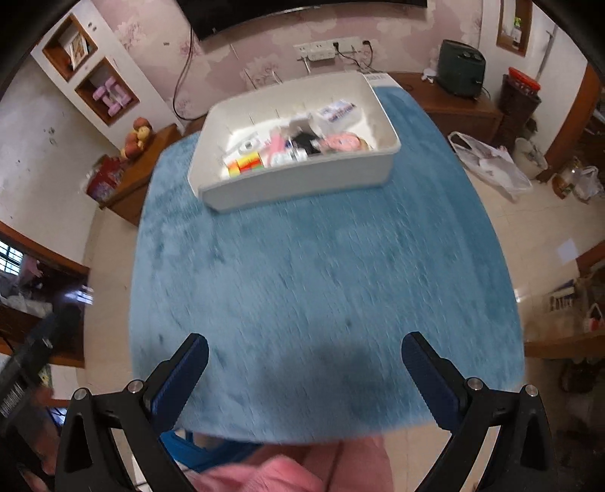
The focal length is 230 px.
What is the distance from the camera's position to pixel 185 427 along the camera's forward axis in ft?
0.870

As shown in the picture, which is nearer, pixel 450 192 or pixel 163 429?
pixel 163 429

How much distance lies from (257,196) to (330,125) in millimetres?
184

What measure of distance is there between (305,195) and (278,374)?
9.97 inches

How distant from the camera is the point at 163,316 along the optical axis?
33.3 cm

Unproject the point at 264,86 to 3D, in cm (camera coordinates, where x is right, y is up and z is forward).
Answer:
(-21.1, 92.8, 91.9)

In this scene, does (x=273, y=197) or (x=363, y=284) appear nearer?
(x=363, y=284)

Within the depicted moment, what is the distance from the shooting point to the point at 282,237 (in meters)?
0.331

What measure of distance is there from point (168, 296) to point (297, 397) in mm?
263

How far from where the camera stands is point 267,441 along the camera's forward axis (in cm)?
24.1

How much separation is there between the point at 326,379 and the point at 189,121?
136.9 centimetres

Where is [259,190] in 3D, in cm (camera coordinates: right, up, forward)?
(-6.6, 11.0, 31.7)

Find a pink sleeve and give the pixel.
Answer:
[272,472]

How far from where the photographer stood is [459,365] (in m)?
0.222

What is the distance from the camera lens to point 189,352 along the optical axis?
0.295ft

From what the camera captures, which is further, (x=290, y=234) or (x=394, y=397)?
(x=290, y=234)

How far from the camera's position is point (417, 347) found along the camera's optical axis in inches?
3.60

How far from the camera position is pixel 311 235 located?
12.73 inches
